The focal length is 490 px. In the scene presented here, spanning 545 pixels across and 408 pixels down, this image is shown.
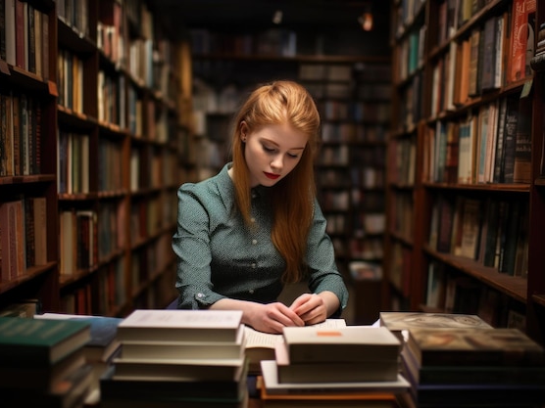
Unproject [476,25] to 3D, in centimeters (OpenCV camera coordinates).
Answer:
(85, -74, 204)

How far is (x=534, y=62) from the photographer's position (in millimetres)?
1330

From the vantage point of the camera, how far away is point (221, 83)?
566 cm

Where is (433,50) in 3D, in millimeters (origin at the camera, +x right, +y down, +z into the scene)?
(869, -830, 2651)

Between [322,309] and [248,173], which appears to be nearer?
[322,309]

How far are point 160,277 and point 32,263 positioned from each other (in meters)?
2.61

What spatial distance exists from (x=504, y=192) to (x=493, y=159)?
23 centimetres

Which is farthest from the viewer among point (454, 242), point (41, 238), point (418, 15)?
point (418, 15)

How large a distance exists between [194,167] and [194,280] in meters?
4.34

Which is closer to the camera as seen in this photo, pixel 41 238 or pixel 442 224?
pixel 41 238

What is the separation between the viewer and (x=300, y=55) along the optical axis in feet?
19.0

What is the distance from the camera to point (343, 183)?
5613mm

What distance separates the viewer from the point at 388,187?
397cm

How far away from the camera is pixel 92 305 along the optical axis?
2439mm

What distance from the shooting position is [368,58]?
537 centimetres

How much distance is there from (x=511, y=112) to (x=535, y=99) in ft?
1.10

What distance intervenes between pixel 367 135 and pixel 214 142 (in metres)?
1.76

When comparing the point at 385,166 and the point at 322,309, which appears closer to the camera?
the point at 322,309

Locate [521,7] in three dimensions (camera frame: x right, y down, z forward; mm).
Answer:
(804, -635, 1591)

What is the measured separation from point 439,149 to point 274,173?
4.80 ft

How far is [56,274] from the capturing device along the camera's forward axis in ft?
5.98

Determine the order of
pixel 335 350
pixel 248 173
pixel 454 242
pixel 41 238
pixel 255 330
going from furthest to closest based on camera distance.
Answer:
pixel 454 242 → pixel 41 238 → pixel 248 173 → pixel 255 330 → pixel 335 350

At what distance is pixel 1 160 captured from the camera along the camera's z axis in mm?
1469
